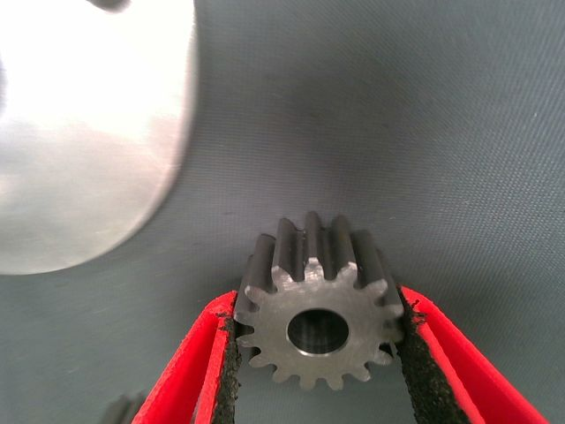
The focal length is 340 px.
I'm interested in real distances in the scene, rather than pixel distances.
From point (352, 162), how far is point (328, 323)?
0.04 meters

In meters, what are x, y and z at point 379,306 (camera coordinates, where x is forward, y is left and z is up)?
(0.079, -0.022, -0.020)

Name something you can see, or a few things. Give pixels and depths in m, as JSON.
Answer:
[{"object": "disc", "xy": [88, 159], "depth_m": 0.089}]

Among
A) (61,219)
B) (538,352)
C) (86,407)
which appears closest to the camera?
(61,219)

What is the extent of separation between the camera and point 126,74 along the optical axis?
7.8cm

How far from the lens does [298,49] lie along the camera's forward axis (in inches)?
3.16

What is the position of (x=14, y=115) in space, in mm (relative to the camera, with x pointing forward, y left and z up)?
(85, 68, 26)

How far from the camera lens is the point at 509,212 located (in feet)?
0.31

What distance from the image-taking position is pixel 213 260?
0.358 ft

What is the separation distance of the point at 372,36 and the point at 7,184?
0.10 m

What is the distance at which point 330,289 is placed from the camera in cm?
7.7

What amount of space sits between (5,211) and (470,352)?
12.6cm

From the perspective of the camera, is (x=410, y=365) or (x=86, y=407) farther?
(x=86, y=407)

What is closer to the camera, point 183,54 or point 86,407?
point 183,54

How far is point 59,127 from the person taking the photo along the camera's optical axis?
0.09m

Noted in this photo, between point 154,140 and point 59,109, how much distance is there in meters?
0.02

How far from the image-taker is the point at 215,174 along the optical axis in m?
0.10

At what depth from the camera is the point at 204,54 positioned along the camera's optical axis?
8.1 cm
